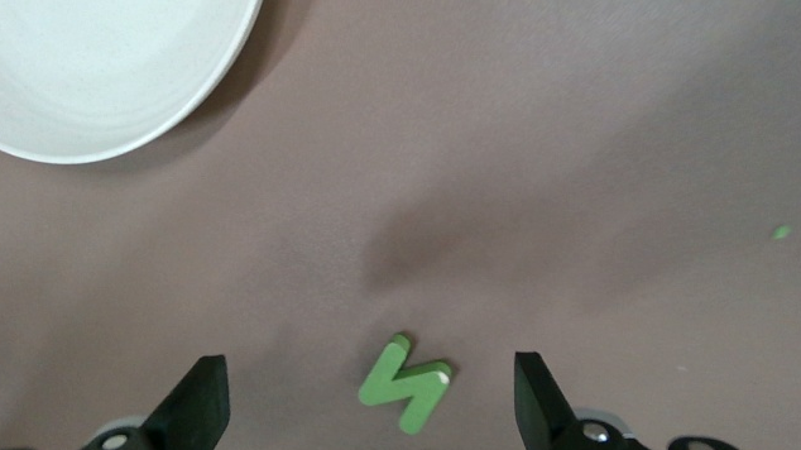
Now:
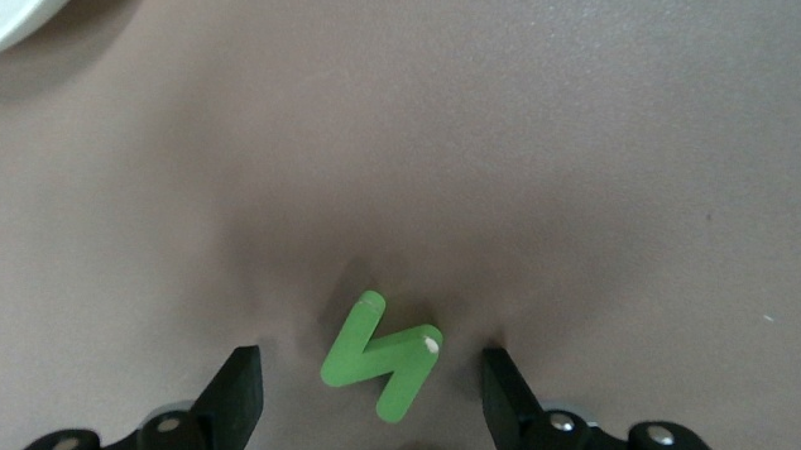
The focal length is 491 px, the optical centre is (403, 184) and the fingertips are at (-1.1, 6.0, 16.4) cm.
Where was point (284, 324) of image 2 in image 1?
[332, 356]
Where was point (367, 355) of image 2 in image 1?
[394, 383]
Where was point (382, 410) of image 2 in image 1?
[403, 424]
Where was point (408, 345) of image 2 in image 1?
[426, 376]
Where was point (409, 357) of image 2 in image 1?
[426, 385]
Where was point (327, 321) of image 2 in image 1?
[366, 356]
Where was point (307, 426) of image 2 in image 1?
[343, 435]
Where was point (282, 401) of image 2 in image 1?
[324, 415]
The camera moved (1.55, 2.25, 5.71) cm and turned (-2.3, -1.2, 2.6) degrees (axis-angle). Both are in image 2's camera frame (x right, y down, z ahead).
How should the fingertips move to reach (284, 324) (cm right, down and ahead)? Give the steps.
In image 1: (332, 356)
Lens distortion: small
With the camera's turn undone = (332, 356) rotated by (2.3, 1.2, -2.6) degrees = (351, 337)
Disparity in x = 351 - 284 = 67 px
Pixels from centre = 351 - 403 = -52 px
Depth = (focal length * move right - pixels from centre * move ahead) / disparity = (491 * 1.55 - (-52) * 5.71) / 67 = (761.05 - (-296.92)) / 67 = 1057.97 / 67 = 15.8 cm
Right of the camera = (x - centre x) * depth / focal length = (284 - 403) * 15.8 / 491 = -3.8 cm
Down from the camera = (y - centre y) * depth / focal length = (324 - 184) * 15.8 / 491 = 4.5 cm
Offset = (right, down, depth) - fingertips = (-3.8, 4.5, 15.8) - (-1.1, 6.0, 16.4) = (-2.7, -1.5, -0.6) cm
Between the fingers? maybe
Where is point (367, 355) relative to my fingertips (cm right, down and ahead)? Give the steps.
In image 1: (394, 383)
Lens distortion: small
With the camera's turn undone = (394, 383) rotated by (2.3, 1.2, -2.6) degrees = (413, 360)
Disparity in x = 413 - 367 = 46 px
Pixels from centre = 413 - 403 = 10 px
Depth = (focal length * move right - pixels from centre * move ahead) / disparity = (491 * 1.55 - 10 * 5.71) / 46 = (761.05 - 57.1) / 46 = 703.95 / 46 = 15.3 cm
Right of the camera = (x - centre x) * depth / focal length = (367 - 403) * 15.3 / 491 = -1.1 cm
Down from the camera = (y - centre y) * depth / focal length = (355 - 184) * 15.3 / 491 = 5.3 cm
Offset = (right, down, depth) - fingertips = (-1.1, 5.3, 15.3) - (-1.1, 6.0, 16.4) = (0.0, -0.7, -1.1) cm
Between the fingers? yes
